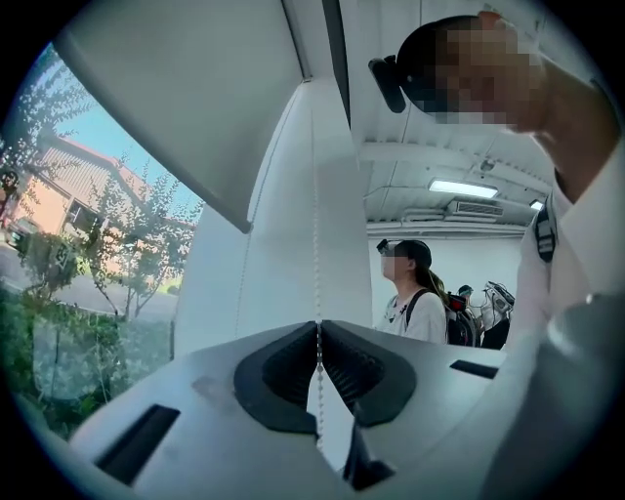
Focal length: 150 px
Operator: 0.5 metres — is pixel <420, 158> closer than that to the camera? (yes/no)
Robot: no
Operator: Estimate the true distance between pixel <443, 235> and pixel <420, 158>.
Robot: about 2.01 metres
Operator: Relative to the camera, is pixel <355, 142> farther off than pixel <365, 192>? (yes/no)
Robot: no
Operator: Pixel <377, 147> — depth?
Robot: about 1.32 metres
